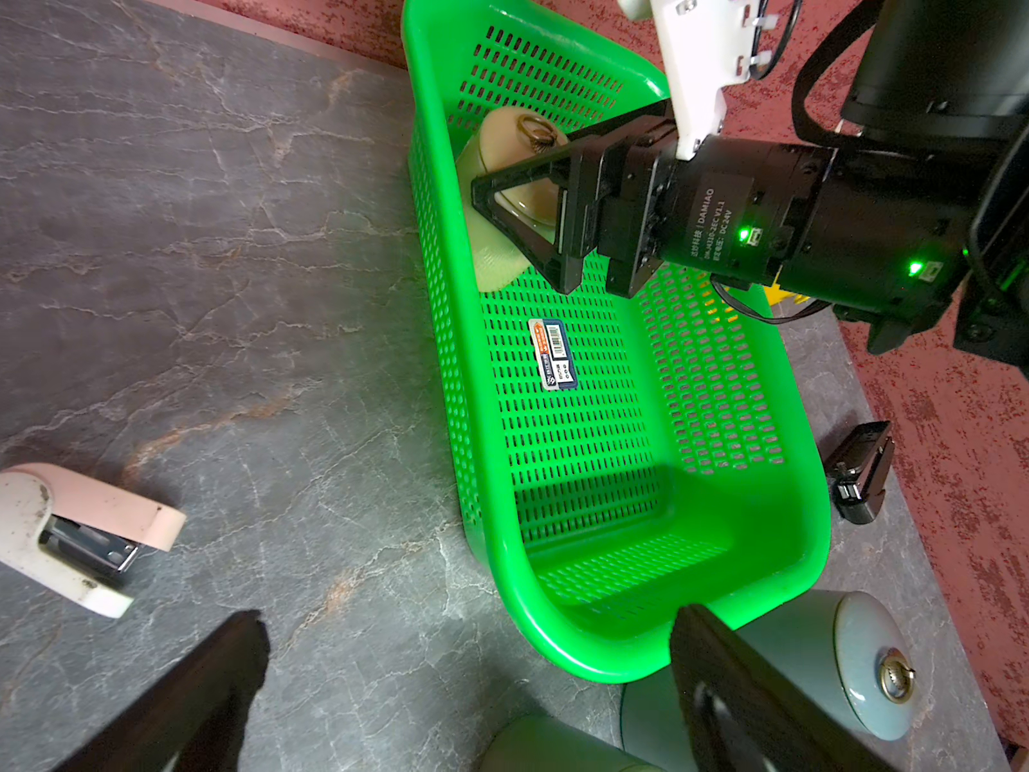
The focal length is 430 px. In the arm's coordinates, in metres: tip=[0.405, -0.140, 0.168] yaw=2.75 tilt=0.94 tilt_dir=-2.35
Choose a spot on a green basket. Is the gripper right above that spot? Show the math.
Green basket: pixel (642, 489)
Going straight down, the gripper lands at: (327, 593)
Gap right in the picture ≈ 0.235 m
Gap up in the picture ≈ 0.066 m
Picture right, in the arm's axes = (cos(yaw), sin(yaw)) = (cos(2.75), sin(2.75)) = (-0.924, 0.382)
Picture up, in the arm's axes = (-sin(yaw), cos(yaw)) = (-0.382, -0.924)
Move = gap right * picture right + gap up * picture up = 0.235 * (-0.924, 0.382) + 0.066 * (-0.382, -0.924) = (-0.242, 0.029) m
Goal = tip + move = (0.405, -0.140) + (-0.242, 0.029) = (0.163, -0.111) m
Length of the move = sqrt((-0.242)^2 + 0.029^2) = 0.244 m
Lined up (within 0.02 m)? 0.244 >= 0.02, so no
